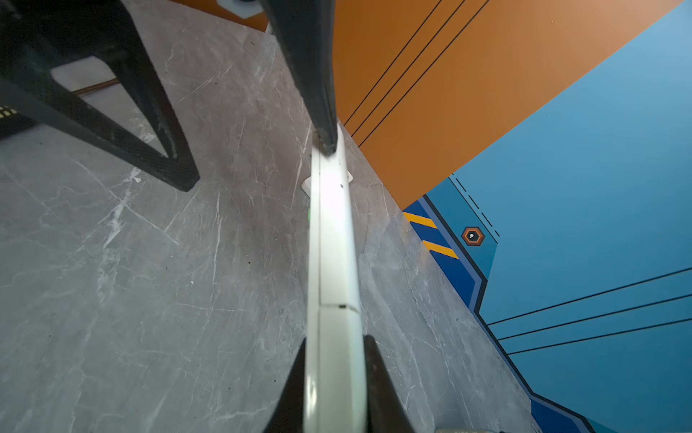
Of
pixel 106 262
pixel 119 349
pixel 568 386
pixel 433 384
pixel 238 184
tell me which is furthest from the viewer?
pixel 568 386

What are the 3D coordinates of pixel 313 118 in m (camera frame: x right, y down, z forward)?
(-0.009, -0.031, 0.088)

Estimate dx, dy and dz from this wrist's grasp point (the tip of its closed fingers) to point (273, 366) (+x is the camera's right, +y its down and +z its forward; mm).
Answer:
(-74, 118, 186)

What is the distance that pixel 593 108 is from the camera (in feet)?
1.317

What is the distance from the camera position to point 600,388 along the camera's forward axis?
1.580ft

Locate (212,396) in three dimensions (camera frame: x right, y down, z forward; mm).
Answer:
(-122, 170, 236)

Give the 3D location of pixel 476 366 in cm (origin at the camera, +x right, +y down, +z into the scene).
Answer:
(28.8, 30.4, 50.4)

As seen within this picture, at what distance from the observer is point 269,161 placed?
44.1 cm

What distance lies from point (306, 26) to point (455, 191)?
56.8cm

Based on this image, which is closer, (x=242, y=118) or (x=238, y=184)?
(x=238, y=184)

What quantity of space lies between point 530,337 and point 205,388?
63.9 cm

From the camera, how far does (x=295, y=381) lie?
62 mm

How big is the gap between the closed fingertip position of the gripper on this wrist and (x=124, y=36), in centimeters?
15.4

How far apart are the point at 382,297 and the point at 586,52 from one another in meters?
0.501

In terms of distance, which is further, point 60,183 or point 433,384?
point 433,384

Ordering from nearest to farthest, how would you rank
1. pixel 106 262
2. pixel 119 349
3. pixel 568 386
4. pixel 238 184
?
pixel 119 349, pixel 106 262, pixel 238 184, pixel 568 386

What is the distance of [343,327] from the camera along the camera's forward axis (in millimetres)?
67

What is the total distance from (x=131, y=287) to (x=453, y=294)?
612mm

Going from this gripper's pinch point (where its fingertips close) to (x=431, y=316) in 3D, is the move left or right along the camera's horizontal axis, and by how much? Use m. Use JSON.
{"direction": "right", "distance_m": 0.193}

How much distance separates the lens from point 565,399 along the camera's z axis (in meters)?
0.523

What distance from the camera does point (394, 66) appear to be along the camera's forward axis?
0.570 metres

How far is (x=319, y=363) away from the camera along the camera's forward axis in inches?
2.44

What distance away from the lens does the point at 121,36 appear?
10.6 centimetres

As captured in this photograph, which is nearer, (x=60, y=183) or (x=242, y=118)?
(x=60, y=183)

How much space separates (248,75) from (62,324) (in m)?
0.499

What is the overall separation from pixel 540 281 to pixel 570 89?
34.3cm

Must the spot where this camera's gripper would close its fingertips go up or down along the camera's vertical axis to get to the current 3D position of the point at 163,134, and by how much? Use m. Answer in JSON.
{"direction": "up", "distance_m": 0.086}
